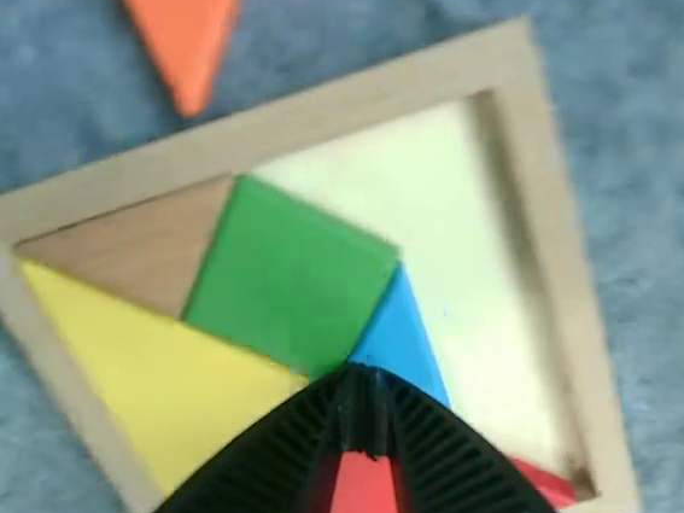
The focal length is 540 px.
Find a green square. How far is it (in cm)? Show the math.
Location: (291, 279)
Edges: (211, 246), (372, 318)
Size in pixels = √((372 − 211)² + (318 − 246)²) = 176 px
Real size ≈ 3.5 cm
Distance = focal length × real size ÷ size in pixels = 540 × 3.5 ÷ 176 = 10.7 cm
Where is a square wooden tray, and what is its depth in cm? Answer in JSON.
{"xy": [303, 103], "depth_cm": 9.8}
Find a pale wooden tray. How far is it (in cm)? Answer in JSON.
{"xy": [549, 193], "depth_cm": 10.6}
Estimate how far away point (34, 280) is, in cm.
10.9
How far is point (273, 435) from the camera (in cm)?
9.6
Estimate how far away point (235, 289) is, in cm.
11.0
